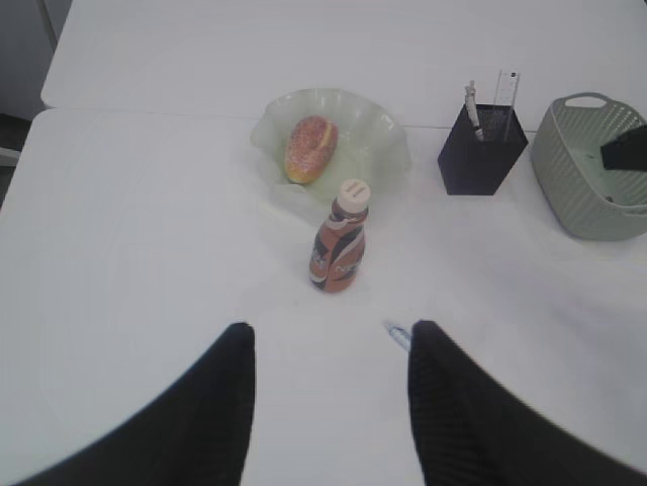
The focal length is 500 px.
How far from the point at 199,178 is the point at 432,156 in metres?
0.34

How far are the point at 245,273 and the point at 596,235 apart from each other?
0.47m

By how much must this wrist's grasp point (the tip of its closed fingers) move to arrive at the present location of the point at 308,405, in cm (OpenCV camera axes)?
(-1.8, 15.4, 40.0)

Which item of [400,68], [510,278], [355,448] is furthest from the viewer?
[400,68]

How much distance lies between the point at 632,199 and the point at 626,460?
37.9cm

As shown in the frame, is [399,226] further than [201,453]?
Yes

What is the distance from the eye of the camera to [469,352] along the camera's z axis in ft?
1.90

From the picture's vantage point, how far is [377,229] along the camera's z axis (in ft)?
2.18

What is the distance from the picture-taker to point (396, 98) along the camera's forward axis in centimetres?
82.3

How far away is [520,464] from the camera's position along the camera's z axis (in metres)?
0.07

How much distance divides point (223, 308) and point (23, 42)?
3.750 ft

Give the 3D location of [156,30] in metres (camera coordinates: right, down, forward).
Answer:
(-0.282, -0.328, 0.840)

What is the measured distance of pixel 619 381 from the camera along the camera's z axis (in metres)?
0.58

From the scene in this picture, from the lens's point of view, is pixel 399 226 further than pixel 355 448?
Yes

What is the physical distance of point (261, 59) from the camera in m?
0.83

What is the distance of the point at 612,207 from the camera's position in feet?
2.07

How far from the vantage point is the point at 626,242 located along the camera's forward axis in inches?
27.84

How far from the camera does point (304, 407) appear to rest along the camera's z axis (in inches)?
20.41

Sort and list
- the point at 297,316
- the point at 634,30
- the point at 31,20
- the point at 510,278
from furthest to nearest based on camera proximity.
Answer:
the point at 31,20
the point at 634,30
the point at 510,278
the point at 297,316

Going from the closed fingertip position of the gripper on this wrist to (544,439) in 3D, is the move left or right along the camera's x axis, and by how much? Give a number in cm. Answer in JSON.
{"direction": "right", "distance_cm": 2.9}

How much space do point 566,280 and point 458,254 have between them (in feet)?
0.47

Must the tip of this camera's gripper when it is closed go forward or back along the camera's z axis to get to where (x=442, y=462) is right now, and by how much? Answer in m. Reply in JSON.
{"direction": "back", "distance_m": 0.027}

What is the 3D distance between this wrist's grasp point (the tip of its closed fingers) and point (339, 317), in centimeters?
46.8

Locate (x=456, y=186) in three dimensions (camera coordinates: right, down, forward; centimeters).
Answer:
(18.7, -5.6, 70.4)

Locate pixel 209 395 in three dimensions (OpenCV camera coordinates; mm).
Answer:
(-19, 29, 85)

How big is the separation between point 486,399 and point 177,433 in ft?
0.16

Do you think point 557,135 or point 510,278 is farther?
point 557,135
